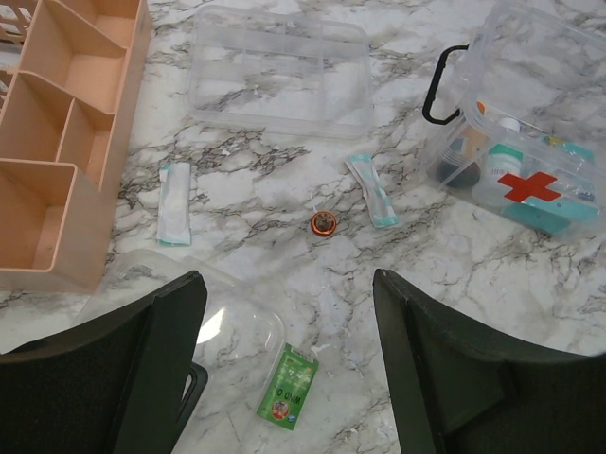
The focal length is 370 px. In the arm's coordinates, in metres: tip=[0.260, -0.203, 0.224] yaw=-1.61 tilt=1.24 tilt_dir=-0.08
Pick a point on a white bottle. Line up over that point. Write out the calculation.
White bottle: at (504, 160)
Going straight down, the gripper lands at: (266, 332)
Error right in the picture ≈ 0.216 m
Error up in the picture ≈ 0.153 m
Picture right, in the arm's axes = (cos(yaw), sin(yaw)) = (cos(-1.61), sin(-1.61)) = (-0.039, -0.999)
Picture up, in the arm's axes = (-sin(yaw), cos(yaw)) = (0.999, -0.039)
Move = error right × picture right + error up × picture up = 0.216 × (-0.039, -0.999) + 0.153 × (0.999, -0.039) = (0.144, -0.222) m
Target = tip + move = (0.260, -0.203) + (0.144, -0.222) = (0.404, -0.425) m
Length of the move = √(0.144² + (-0.222)²) = 0.265 m
Lined up already (within 0.02 m)? 0.265 ≥ 0.02, so no
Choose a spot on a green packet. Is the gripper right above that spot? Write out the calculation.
Green packet: at (280, 406)
Going straight down, the gripper lands at: (266, 332)
Error right in the picture ≈ 0.012 m
Error up in the picture ≈ -0.062 m
Picture right, in the arm's axes = (cos(yaw), sin(yaw)) = (cos(-1.61), sin(-1.61)) = (-0.039, -0.999)
Picture up, in the arm's axes = (-sin(yaw), cos(yaw)) = (0.999, -0.039)
Move = error right × picture right + error up × picture up = 0.012 × (-0.039, -0.999) + (-0.062) × (0.999, -0.039) = (-0.062, -0.010) m
Target = tip + move = (0.260, -0.203) + (-0.062, -0.010) = (0.198, -0.213) m
Length of the move = √((-0.062)² + (-0.010)²) = 0.063 m
Lined up (within 0.02 m)? 0.063 ≥ 0.02, so no
